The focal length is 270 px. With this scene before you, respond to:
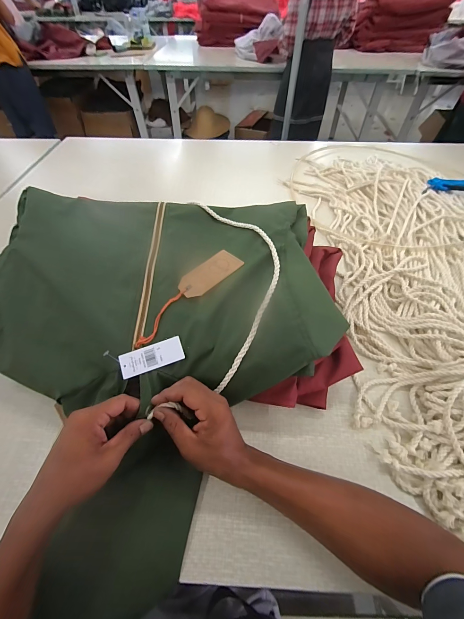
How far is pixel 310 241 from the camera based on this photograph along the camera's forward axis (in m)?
0.531

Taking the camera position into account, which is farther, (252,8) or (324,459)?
(252,8)

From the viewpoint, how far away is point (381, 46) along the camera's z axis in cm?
194.3

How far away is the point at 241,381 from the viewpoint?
1.147ft

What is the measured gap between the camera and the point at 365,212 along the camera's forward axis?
2.316ft

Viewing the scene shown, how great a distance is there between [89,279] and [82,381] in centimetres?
14.4

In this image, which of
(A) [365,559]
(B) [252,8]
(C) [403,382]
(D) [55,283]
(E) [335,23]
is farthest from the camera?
(B) [252,8]

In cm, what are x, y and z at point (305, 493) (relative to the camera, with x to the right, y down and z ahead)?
(8.1, 20.2, 29.6)

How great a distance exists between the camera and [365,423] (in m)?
0.383

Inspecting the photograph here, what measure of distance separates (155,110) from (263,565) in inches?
105.60

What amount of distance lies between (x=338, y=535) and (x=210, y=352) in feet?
0.771

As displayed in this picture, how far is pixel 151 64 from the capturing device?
203.5 cm

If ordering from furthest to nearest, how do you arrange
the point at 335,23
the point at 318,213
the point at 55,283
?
the point at 335,23 > the point at 318,213 > the point at 55,283

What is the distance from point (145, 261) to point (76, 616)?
16.42 inches

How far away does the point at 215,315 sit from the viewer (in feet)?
1.210

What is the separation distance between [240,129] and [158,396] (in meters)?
2.536

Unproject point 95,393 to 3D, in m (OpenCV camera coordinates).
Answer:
(-0.187, 0.116, 0.369)

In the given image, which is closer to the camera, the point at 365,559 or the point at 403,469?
the point at 365,559

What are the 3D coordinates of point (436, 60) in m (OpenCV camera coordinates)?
(1.293, -1.570, 1.696)

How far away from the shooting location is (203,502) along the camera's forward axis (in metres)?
0.334

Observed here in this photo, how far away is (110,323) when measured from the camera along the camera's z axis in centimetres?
37.3

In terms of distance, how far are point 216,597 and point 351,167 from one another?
103.4 cm

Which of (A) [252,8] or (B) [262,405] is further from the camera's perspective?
(A) [252,8]
